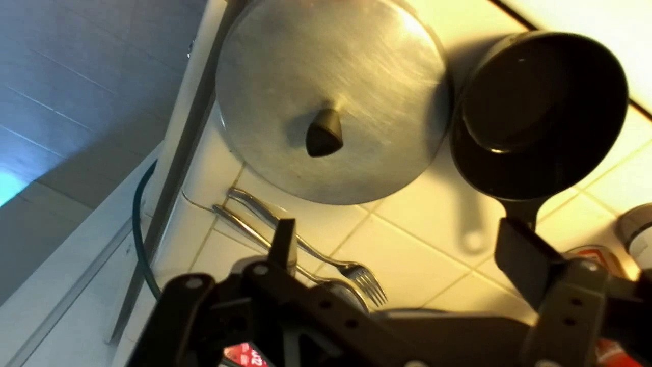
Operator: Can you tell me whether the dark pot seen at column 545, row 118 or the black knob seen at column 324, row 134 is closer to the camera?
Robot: Closer: the black knob
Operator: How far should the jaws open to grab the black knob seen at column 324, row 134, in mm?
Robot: Around 20 mm, I'd say.
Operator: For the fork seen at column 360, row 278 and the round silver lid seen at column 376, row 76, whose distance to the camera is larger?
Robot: Probably the fork.
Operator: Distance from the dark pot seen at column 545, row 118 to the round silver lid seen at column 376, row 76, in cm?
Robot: Just about 11.6 cm.
